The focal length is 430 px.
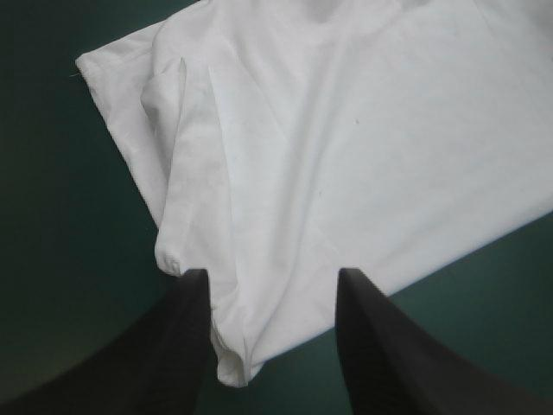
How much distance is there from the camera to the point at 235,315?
329 millimetres

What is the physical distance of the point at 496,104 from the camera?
16.25 inches

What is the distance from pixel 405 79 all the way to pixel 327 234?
172 mm

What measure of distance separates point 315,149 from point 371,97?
0.251 feet

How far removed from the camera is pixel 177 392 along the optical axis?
0.280 feet

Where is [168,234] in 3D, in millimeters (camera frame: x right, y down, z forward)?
(-87, 40, 354)

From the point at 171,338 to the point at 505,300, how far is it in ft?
1.208

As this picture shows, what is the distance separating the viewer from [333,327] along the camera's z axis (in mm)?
354

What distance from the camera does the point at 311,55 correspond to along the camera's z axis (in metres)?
0.416

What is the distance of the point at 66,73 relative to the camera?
39.8 centimetres

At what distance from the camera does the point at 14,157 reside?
1.240 ft

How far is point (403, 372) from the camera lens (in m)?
0.070

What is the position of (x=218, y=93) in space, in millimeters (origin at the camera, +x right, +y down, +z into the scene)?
(-51, -86, 399)

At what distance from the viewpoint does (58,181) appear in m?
0.375

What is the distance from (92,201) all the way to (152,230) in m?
0.058

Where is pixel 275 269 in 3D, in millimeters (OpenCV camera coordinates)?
(2, 69, 356)

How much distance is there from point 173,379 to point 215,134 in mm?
311

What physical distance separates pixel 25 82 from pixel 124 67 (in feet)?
0.291
